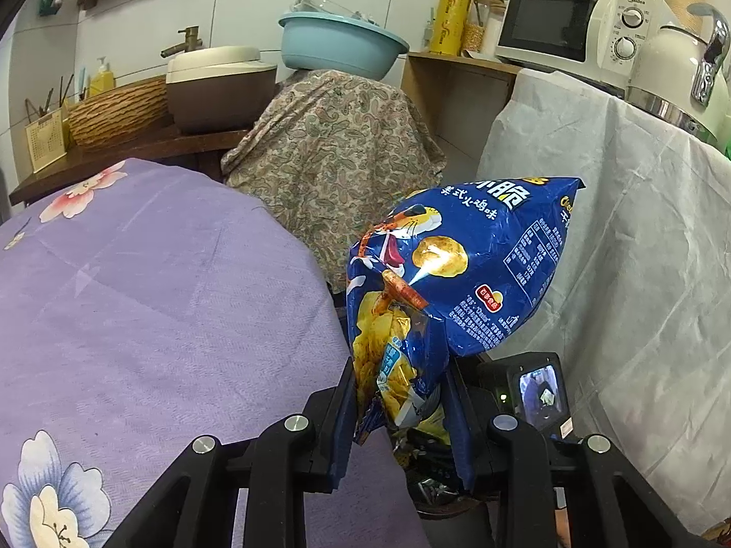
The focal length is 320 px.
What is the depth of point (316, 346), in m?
0.184
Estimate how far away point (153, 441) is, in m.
0.111
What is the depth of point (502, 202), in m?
0.109
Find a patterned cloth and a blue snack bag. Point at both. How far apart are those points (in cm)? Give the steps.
Patterned cloth: pixel (342, 145), depth ≈ 62.8 cm
Blue snack bag: pixel (461, 262), depth ≈ 9.9 cm
Difference across the image ≈ 33.1 cm
Depth difference = 62.8 - 9.9 = 52.9 cm
Total distance = √(difference across the image² + depth difference²) = √(33.1² + 52.9²) = 62.4 cm
